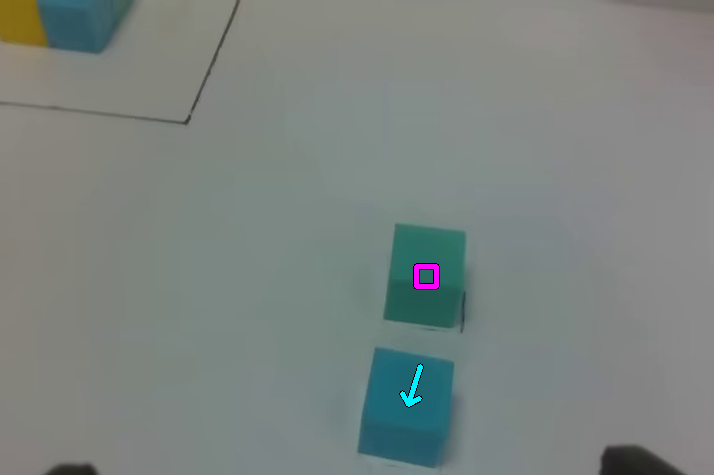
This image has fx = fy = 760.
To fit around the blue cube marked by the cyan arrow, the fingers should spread 4.1 centimeters.
